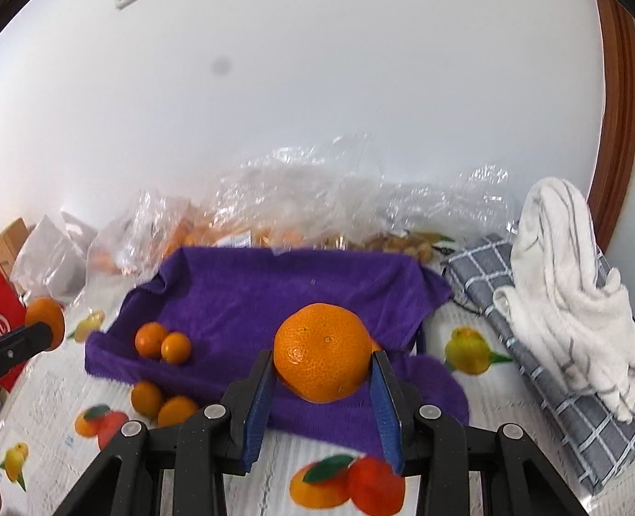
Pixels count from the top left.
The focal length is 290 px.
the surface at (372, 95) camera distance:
13.7 inches
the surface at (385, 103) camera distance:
13.8 inches
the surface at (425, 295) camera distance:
10.5 inches
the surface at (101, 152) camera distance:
17.1 inches
